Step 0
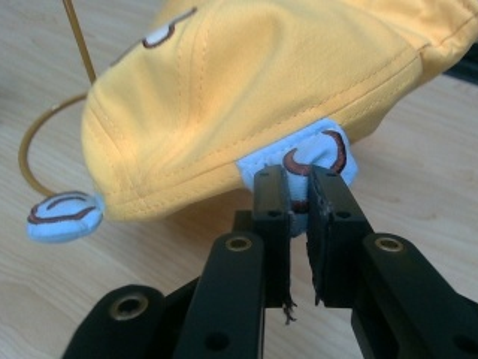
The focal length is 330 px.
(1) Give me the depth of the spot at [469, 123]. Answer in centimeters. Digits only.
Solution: 35.8
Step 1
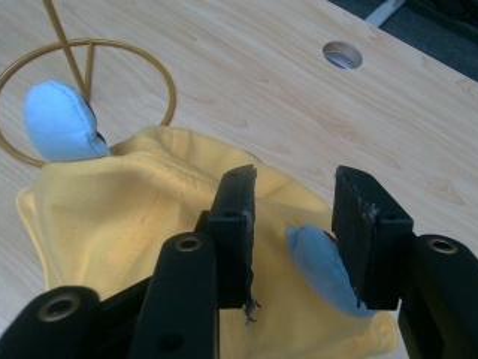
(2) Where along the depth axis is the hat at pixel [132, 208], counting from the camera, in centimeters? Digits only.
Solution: 15.9
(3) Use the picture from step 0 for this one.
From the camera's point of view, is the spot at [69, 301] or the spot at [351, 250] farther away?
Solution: spot at [69, 301]
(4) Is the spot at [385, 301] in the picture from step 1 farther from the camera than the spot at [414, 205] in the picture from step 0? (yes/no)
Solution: No.
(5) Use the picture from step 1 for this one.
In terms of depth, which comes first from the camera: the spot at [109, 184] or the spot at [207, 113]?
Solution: spot at [109, 184]
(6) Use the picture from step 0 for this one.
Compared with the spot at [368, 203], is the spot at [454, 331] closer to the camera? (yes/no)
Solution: Yes.
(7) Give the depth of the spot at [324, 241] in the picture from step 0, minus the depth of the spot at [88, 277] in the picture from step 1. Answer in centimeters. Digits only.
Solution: -9.6
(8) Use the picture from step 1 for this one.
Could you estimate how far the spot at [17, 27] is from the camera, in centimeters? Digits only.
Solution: 35.3
